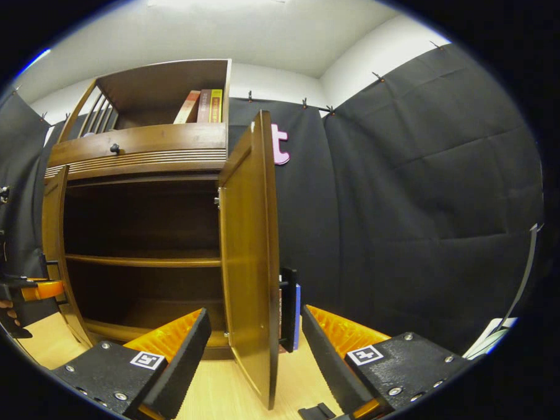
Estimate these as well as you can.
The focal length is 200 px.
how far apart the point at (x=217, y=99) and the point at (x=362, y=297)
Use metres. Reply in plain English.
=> About 1.254 metres apart.
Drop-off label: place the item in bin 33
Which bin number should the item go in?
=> Bin 33
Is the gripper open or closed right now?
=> It is open.
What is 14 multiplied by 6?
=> 14 multiplied by 6 is 84.
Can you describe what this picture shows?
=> A gripper with orange-lined fingers faces a brown wooden cabinet with its doors open, with black cloth hung around the area.
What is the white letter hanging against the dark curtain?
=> The letter on the dark curtain is a t, but it is pink or light purple rather than white.
